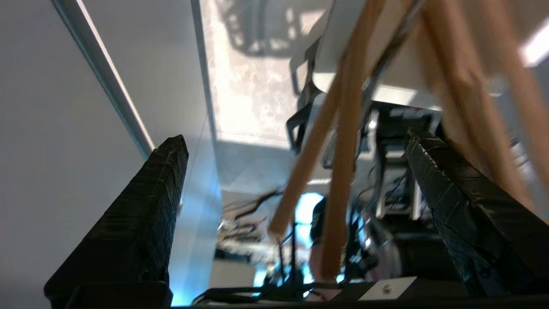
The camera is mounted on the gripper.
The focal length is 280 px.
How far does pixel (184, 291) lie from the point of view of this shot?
Roughly 86.1 cm from the viewpoint.
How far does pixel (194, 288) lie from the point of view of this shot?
Roughly 102.9 cm from the viewpoint.
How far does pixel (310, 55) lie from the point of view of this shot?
Roughly 78.4 cm from the viewpoint.
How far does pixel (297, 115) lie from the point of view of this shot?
Roughly 70.1 cm from the viewpoint.
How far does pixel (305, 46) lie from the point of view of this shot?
Roughly 76.3 cm from the viewpoint.
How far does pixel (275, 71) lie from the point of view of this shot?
Roughly 84.9 cm from the viewpoint.
